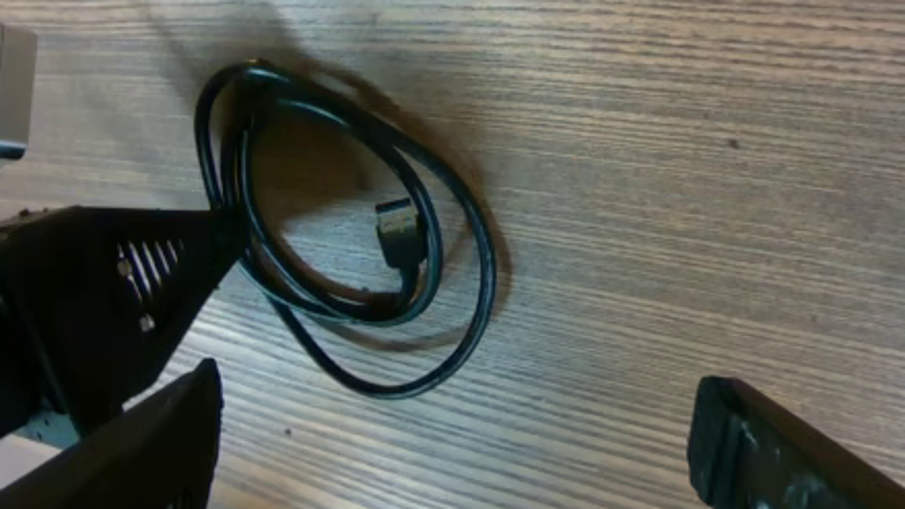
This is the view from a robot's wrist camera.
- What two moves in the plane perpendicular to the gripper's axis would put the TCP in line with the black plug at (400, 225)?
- The gripper should go 24 millimetres left and 52 millimetres down.
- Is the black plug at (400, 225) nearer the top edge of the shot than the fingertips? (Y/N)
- Y.
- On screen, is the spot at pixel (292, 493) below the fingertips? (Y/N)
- Y.
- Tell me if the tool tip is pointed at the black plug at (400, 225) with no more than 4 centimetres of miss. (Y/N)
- N
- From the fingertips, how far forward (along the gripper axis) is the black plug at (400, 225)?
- Around 142 millimetres forward.
